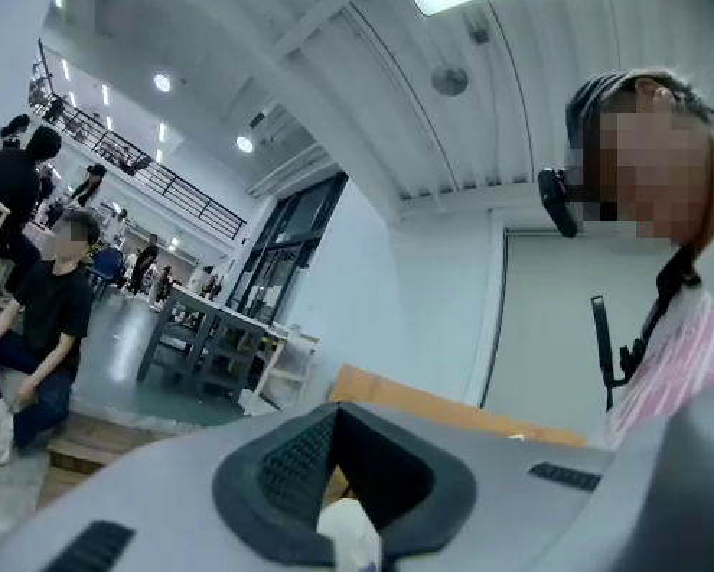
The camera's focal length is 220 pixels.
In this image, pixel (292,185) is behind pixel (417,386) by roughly 3.2m.
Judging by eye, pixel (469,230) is 1.6m from the camera.
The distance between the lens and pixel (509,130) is 1.1m.
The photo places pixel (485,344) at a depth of 1.2m.
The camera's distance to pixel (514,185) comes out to 1.5m.
